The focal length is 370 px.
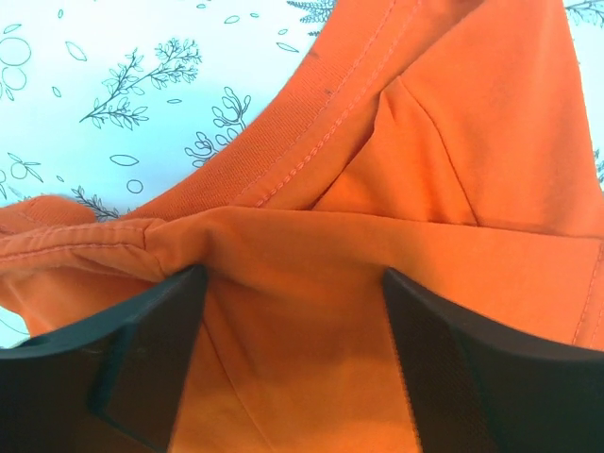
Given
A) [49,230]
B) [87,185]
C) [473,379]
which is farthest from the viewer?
[87,185]

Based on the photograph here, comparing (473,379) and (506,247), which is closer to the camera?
(473,379)

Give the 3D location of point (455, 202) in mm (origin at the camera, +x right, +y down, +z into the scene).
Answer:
(62, -11, 142)

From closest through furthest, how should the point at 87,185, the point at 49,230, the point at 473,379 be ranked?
the point at 473,379 → the point at 49,230 → the point at 87,185

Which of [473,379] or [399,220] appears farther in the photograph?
[399,220]

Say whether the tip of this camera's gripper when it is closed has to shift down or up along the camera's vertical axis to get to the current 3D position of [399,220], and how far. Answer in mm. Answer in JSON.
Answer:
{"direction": "up", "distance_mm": 22}

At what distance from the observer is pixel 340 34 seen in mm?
142

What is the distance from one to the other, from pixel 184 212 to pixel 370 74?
0.292 ft

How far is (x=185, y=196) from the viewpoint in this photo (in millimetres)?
142

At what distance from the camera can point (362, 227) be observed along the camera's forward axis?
0.135 metres

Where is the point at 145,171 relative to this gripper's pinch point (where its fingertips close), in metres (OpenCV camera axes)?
(-0.059, -0.042, 0.001)

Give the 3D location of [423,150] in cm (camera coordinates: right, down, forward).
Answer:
(4.9, -3.0, 14.0)

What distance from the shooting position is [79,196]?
152 millimetres

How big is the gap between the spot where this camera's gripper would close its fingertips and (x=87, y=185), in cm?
9.1

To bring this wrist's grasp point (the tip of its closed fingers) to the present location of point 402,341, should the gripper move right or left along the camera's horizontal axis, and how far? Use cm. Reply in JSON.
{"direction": "right", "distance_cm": 3.7}

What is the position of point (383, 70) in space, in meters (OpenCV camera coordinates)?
(0.034, -0.061, 0.142)

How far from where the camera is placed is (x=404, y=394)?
14.2cm

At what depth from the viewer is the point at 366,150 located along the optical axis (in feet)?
0.454

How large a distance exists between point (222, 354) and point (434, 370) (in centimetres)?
8.1

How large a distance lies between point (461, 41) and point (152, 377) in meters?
0.151

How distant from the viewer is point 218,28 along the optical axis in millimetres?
144

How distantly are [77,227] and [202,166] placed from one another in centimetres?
4.9

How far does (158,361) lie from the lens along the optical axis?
101 mm

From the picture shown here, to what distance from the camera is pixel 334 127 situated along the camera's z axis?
0.461 feet

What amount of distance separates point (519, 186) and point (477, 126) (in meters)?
0.028

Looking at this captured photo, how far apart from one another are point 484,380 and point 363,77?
114mm
